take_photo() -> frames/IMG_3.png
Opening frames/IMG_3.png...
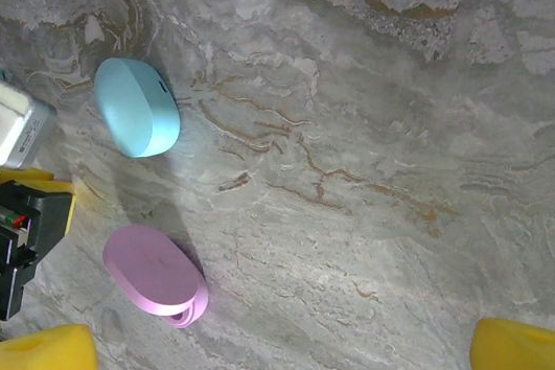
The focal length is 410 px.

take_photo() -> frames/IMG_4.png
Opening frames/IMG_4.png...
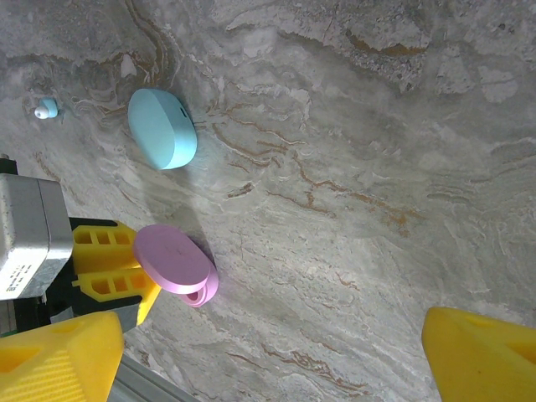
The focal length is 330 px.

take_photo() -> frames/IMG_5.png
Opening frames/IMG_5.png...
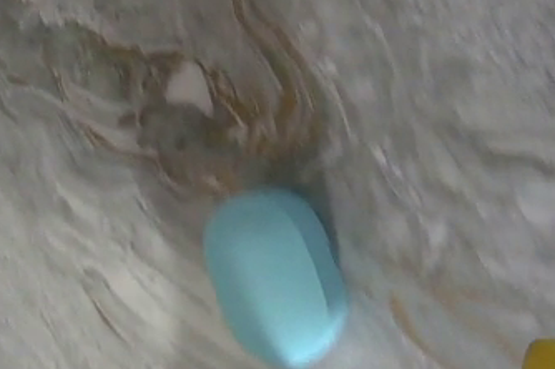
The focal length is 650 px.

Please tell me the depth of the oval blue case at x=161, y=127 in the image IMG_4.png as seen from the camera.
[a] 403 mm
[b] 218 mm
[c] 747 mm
b
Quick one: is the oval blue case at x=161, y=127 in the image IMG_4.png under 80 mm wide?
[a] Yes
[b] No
a
